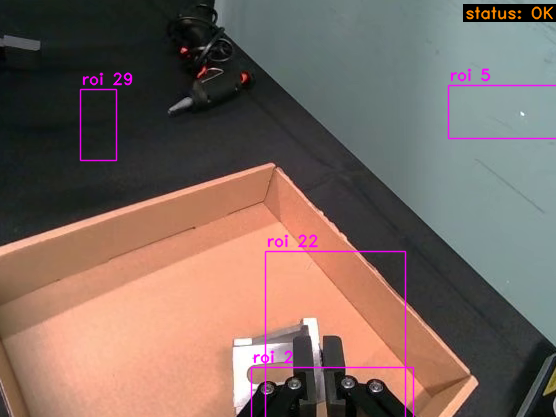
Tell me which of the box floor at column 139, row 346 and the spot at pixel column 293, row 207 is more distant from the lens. The spot at pixel column 293, row 207.
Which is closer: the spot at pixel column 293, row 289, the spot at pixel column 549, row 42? The spot at pixel column 293, row 289.
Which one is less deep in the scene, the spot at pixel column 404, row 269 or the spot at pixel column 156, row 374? The spot at pixel column 156, row 374.
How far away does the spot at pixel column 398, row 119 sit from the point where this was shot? About 67.3 cm.
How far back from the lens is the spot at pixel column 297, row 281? About 28.4 cm.
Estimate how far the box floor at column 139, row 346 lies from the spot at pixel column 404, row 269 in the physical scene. About 21.0 cm.
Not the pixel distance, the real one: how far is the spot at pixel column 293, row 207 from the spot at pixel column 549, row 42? About 41.4 cm.
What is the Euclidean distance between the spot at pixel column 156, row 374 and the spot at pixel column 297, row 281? About 11.2 cm.
